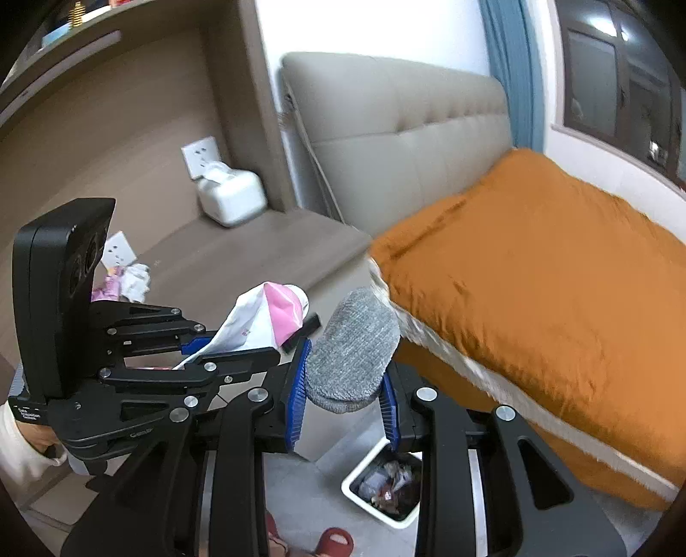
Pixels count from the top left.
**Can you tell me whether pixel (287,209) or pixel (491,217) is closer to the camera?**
Pixel (287,209).

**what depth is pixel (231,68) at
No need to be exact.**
~35 cm.

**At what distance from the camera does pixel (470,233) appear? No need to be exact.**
~81 cm.

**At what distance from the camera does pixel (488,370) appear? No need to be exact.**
~58 cm.

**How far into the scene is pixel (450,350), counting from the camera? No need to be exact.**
~64 cm.

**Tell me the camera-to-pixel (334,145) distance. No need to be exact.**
~61 cm.

